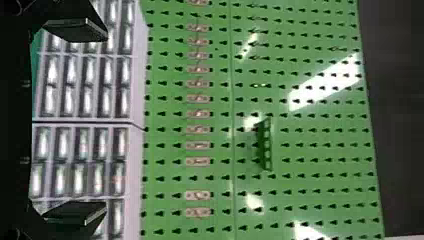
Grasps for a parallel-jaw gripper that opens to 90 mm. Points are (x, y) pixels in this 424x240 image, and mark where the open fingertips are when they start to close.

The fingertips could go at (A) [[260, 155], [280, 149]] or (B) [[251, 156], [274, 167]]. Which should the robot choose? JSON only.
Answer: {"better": "A", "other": "finger_hits_object"}

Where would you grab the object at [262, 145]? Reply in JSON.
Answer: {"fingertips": [[258, 132], [281, 140]]}

